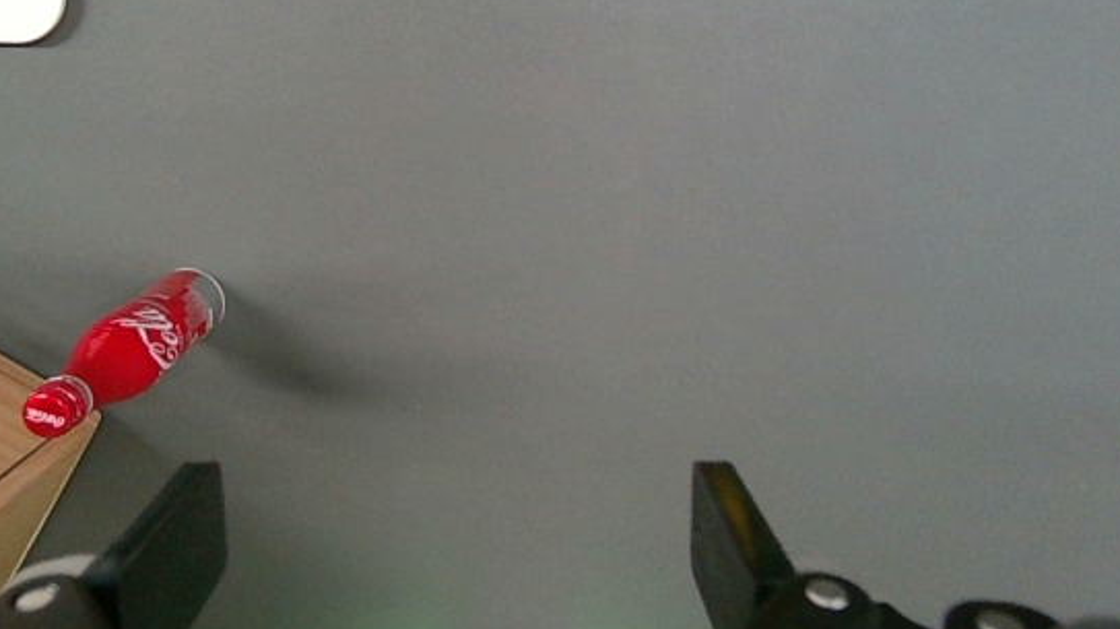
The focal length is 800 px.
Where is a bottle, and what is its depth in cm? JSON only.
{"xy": [128, 349], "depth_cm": 47.3}
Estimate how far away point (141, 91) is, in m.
0.556
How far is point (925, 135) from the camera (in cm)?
55.6
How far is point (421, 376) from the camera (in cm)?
60.4
